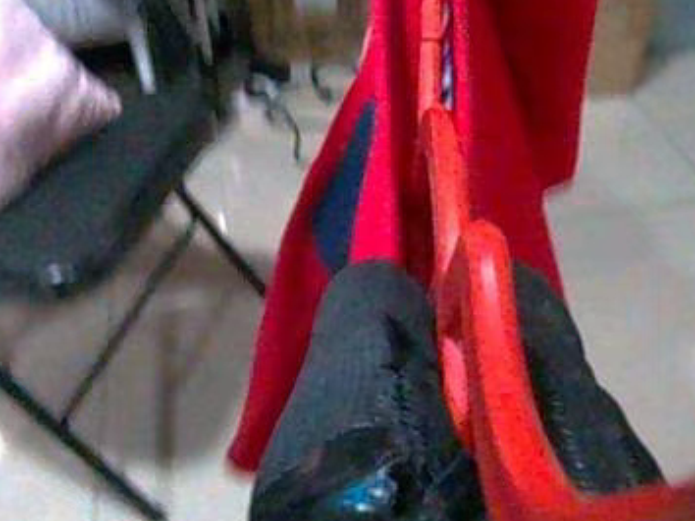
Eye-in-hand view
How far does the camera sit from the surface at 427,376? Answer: 7.0 centimeters
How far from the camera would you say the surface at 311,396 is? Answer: 6.9 centimeters
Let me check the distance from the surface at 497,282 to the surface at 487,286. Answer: 0.1 centimeters
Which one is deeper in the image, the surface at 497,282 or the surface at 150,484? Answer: the surface at 150,484
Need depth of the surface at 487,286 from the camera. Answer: 6.9 centimeters
